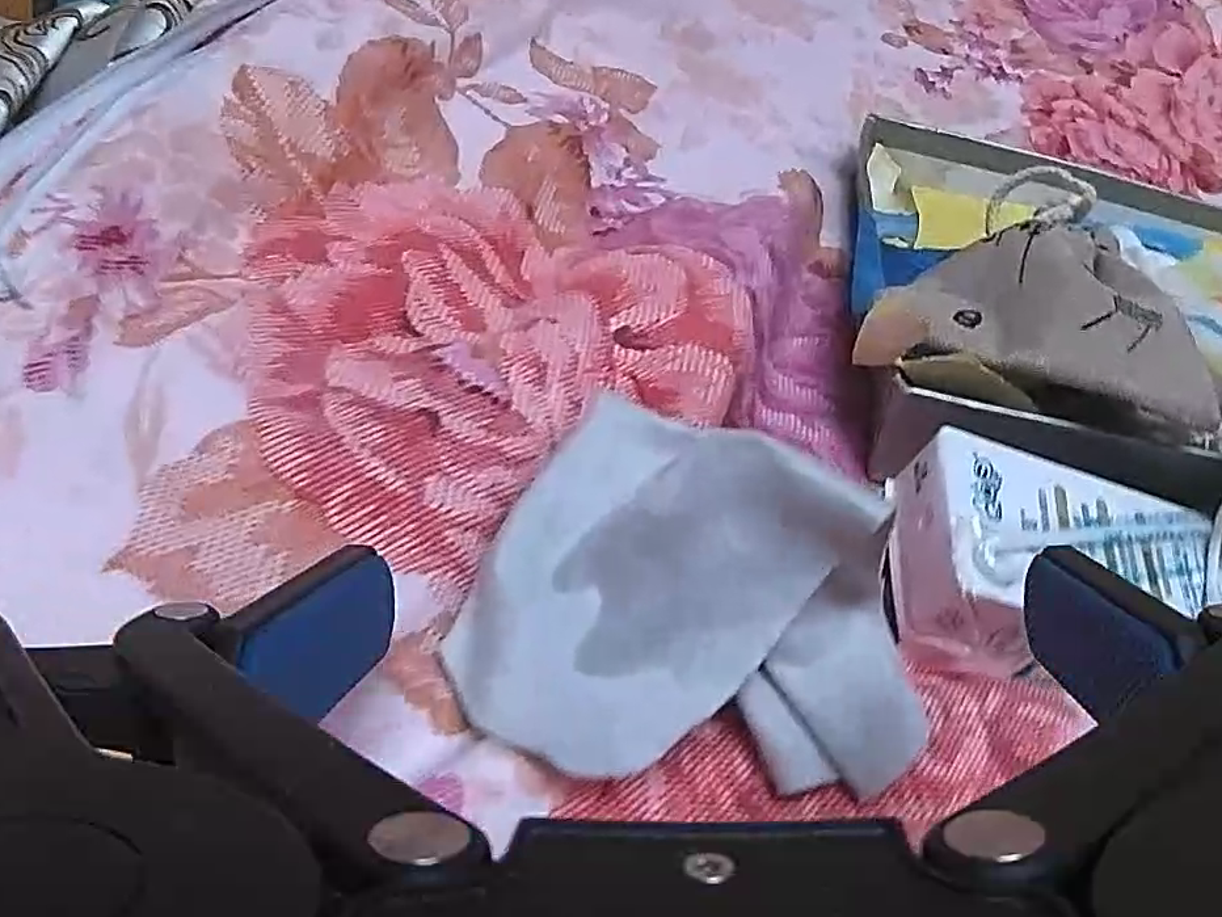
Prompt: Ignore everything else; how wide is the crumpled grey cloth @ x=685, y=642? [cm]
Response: 5.9 centimeters.

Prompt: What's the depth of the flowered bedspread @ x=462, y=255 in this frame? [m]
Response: 0.264 meters.

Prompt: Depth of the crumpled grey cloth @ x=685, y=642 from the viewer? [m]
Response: 0.165 meters.

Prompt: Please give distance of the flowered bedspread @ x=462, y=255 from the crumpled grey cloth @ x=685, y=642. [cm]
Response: 14.0 centimeters.

